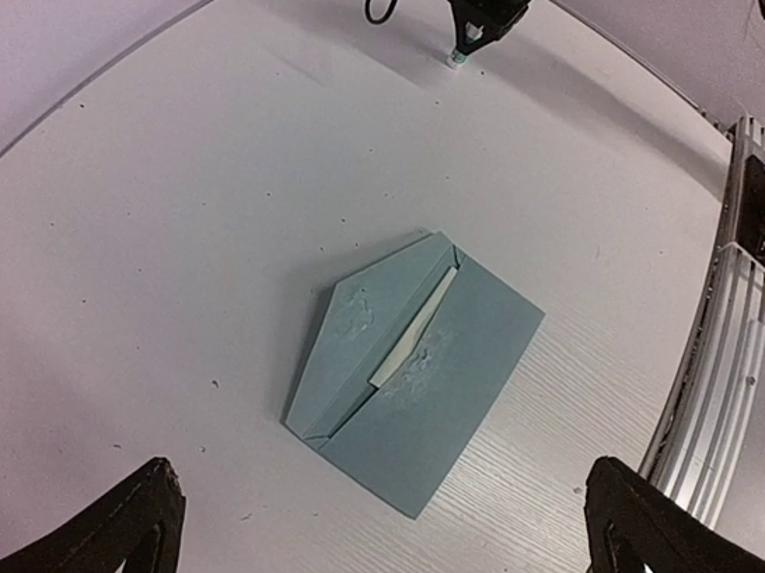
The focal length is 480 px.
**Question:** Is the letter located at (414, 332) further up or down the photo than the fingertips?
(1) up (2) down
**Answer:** 1

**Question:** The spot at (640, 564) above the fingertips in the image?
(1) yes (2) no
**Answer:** 2

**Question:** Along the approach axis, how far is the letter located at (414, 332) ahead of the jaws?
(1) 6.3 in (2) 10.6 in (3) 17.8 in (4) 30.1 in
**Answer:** 2

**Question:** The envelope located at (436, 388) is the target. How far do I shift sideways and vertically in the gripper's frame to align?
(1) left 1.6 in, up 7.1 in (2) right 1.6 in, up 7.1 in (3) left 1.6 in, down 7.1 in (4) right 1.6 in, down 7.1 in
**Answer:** 4

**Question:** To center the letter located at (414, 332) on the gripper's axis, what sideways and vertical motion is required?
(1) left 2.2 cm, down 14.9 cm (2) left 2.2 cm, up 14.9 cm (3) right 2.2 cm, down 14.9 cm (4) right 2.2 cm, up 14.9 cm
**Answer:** 3

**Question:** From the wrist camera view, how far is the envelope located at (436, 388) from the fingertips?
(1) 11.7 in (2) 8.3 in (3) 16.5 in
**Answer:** 1

